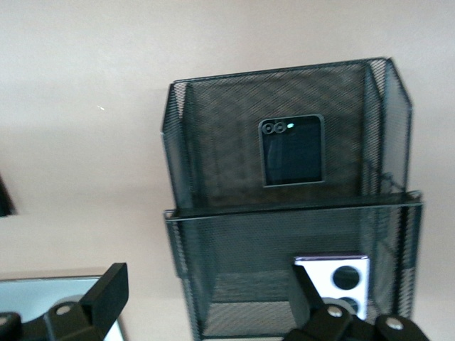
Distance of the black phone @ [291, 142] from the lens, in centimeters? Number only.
31.6
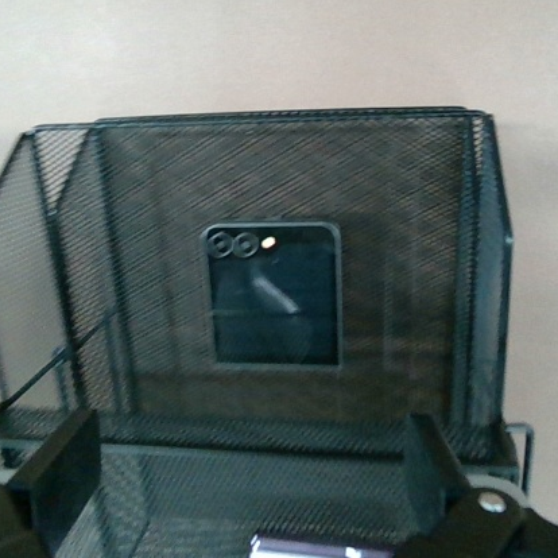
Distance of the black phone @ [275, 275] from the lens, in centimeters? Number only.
27.1
